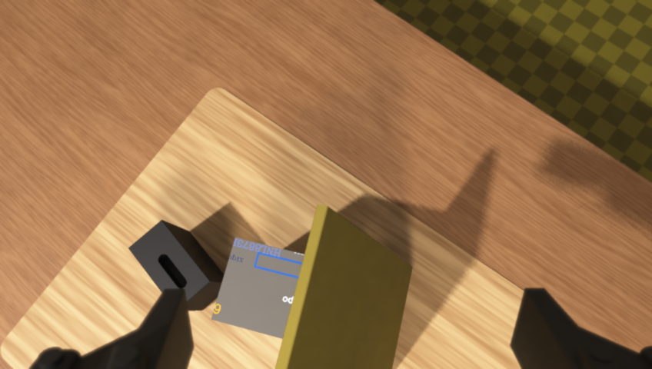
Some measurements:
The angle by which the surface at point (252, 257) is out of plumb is 90°.
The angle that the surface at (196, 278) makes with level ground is 0°.
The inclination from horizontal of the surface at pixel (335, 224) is 72°.
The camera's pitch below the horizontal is 75°.
